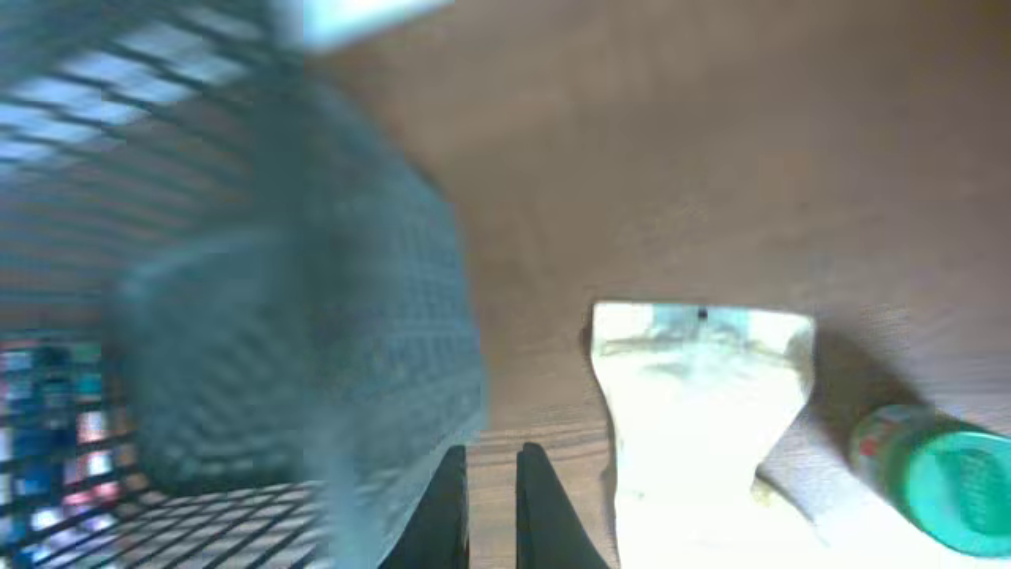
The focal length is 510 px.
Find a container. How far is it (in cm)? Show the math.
Position in the image: (932, 460)
Endpoints: (919, 528), (960, 420)
Size in the image = sqrt((960 - 919)^2 + (528 - 420)^2) = 116 px
Actual size: about 6.2 cm
Depth = focal length * actual size / size in the image = 510 * 6.2 / 116 = 27.3 cm
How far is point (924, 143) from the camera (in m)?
0.350
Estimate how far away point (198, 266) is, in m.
0.491
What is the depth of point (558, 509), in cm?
6.8
